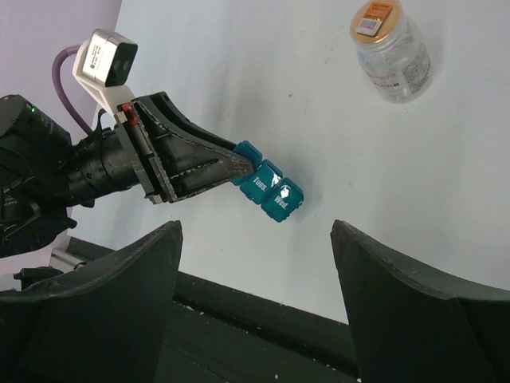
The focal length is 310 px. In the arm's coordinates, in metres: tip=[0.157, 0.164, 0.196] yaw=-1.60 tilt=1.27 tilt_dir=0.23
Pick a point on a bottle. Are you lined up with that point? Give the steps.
Bottle: at (394, 59)
Spot straight below the gripper: (381, 256)
Error right in the image ≈ 0.049 m
Error up in the image ≈ 0.146 m
Image right, in the arm's axes = (cos(yaw), sin(yaw)) = (cos(-1.60), sin(-1.60)) = (-0.029, -1.000)
Image up, in the arm's axes = (-sin(yaw), cos(yaw)) = (1.000, -0.029)
Move = error right × image right + error up × image up = 0.049 × (-0.029, -1.000) + 0.146 × (1.000, -0.029) = (0.145, -0.053) m
New position = tip + move = (0.157, 0.164) + (0.145, -0.053) = (0.302, 0.111) m
Length of the move = √(0.145² + (-0.053)²) = 0.154 m
Lined up (within 0.02 m)? 0.154 ≥ 0.02, so no
